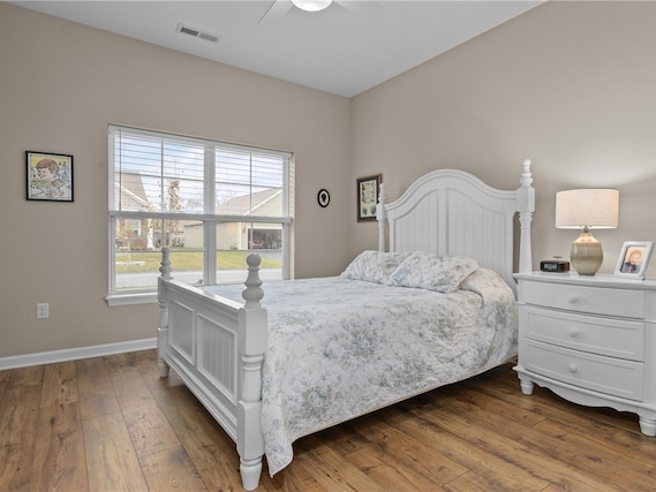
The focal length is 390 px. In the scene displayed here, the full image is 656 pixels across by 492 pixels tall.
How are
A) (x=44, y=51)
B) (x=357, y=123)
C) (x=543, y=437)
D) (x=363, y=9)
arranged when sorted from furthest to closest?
(x=357, y=123) > (x=44, y=51) > (x=363, y=9) > (x=543, y=437)

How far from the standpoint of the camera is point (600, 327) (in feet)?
7.18

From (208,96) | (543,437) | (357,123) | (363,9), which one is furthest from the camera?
(357,123)

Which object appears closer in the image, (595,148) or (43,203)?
(595,148)

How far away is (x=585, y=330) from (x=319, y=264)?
297cm

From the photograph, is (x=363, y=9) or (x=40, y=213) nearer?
(x=363, y=9)

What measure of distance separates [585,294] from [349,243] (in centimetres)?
296

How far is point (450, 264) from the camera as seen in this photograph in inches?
113

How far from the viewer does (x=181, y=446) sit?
1.95 m

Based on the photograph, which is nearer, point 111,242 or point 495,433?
point 495,433

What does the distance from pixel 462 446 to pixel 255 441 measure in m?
1.03

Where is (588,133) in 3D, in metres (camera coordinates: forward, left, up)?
(2.72, -1.83, 0.79)

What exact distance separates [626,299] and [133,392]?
3.03 m

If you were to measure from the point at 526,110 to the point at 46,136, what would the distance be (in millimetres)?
3858

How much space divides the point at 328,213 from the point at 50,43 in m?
3.02

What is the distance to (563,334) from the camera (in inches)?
92.5

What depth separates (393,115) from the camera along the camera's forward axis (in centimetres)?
433

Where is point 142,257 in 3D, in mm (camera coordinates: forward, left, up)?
(3691, 1727, -107)

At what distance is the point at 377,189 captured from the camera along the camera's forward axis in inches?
178

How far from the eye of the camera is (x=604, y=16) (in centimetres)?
262

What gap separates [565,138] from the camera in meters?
2.84

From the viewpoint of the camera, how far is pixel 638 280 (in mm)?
2175

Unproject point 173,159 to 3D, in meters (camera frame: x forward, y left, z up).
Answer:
(3.84, 1.50, 0.84)
